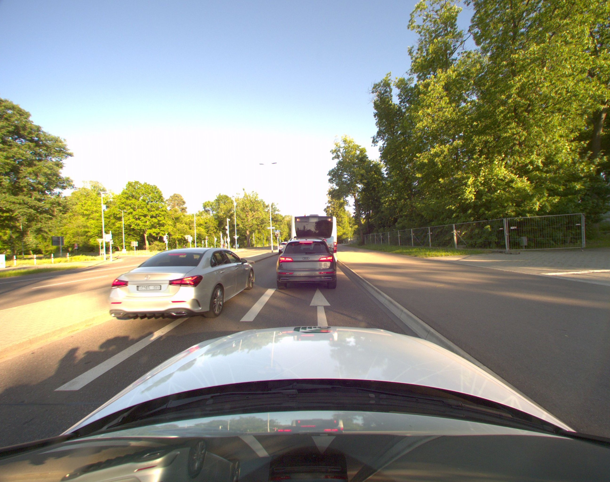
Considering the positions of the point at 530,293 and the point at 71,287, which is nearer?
the point at 530,293

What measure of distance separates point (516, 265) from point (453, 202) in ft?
32.3

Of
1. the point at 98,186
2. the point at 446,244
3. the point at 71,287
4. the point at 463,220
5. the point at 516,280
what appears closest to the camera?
the point at 516,280

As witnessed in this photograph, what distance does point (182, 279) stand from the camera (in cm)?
391

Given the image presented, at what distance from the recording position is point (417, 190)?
2747 cm

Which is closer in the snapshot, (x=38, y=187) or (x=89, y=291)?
(x=89, y=291)

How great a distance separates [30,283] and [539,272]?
1924cm

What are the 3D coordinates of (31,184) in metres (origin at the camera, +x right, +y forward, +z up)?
(-29.37, 24.15, 5.76)

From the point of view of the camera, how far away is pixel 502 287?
5536 mm

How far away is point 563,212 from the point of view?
41.8 ft

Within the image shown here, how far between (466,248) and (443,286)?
1157cm

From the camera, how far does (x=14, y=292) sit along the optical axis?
779 centimetres

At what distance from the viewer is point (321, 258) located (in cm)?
675

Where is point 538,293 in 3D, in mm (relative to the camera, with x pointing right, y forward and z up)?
(4888, 4865, -1131)

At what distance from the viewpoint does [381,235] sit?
33503 mm

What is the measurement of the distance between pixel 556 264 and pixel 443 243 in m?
12.4

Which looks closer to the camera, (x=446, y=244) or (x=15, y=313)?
(x=15, y=313)

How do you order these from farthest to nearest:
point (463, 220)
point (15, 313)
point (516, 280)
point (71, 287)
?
point (463, 220), point (71, 287), point (516, 280), point (15, 313)

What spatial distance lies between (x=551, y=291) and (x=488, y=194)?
13741mm

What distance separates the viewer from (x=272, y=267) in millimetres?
13665

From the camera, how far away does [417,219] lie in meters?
23.7

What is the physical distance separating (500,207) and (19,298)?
78.9ft

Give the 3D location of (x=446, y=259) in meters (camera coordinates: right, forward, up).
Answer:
(7.34, 12.25, -1.04)
